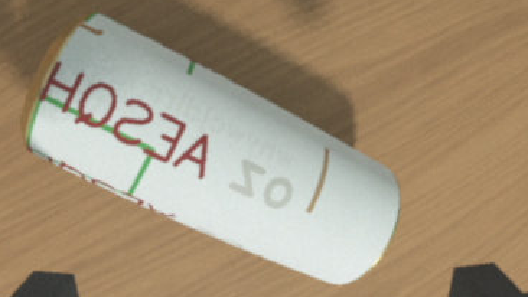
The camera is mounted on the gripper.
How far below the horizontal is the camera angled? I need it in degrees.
72°.
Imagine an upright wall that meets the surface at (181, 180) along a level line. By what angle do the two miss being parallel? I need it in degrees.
75°.
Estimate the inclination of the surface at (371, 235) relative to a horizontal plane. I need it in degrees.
7°.
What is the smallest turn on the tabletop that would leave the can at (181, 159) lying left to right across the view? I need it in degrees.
29°.
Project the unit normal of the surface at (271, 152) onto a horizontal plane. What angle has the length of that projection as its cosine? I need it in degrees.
60°.
